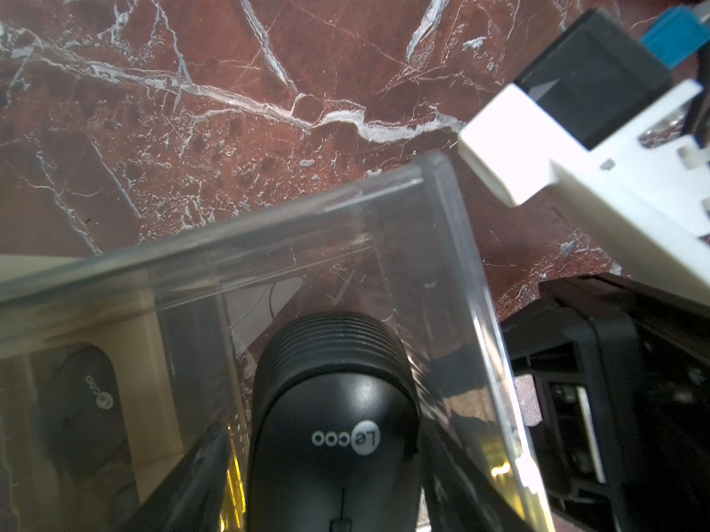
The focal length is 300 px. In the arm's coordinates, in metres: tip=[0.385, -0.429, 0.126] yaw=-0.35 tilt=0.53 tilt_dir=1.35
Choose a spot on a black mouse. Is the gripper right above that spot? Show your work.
Black mouse: pixel (335, 407)
Where the gripper would land: (321, 433)
Gap right in the image ≈ 0.004 m
Gap up in the image ≈ 0.011 m
Image right, in the arm's axes = (cos(yaw), sin(yaw)) = (cos(-0.35), sin(-0.35)) = (0.939, -0.343)
Image up, in the arm's axes = (-sin(yaw), cos(yaw)) = (0.343, 0.939)
Move = gap right × image right + gap up × image up = 0.004 × (0.939, -0.343) + 0.011 × (0.343, 0.939) = (0.008, 0.009) m
New position = tip + move = (0.385, -0.429) + (0.008, 0.009) = (0.393, -0.420) m
Length of the move = √(0.008² + 0.009²) = 0.012 m
Lined up (within 0.02 m)? 0.012 < 0.02, so yes
